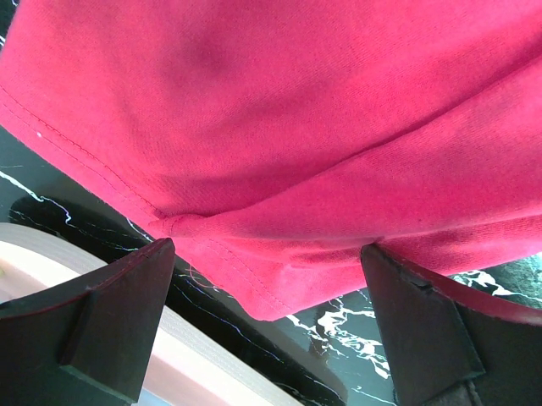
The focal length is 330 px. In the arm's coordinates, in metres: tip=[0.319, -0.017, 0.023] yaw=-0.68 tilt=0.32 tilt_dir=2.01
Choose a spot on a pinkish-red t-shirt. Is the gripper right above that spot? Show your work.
Pinkish-red t-shirt: pixel (279, 127)
Spot straight below the gripper: (268, 248)
Gap right in the picture ≈ 0.002 m
Gap up in the picture ≈ 0.057 m
Picture right, in the arm's axes = (cos(yaw), sin(yaw)) = (cos(-0.68), sin(-0.68)) = (0.778, -0.629)
Picture up, in the arm's axes = (-sin(yaw), cos(yaw)) = (0.629, 0.778)
Move = gap right × picture right + gap up × picture up = 0.002 × (0.778, -0.629) + 0.057 × (0.629, 0.778) = (0.037, 0.043) m
Target = tip + move = (0.319, -0.017) + (0.037, 0.043) = (0.356, 0.026) m
Length of the move = √(0.037² + 0.043²) = 0.057 m
Lined up (within 0.02 m)? 0.057 ≥ 0.02, so no
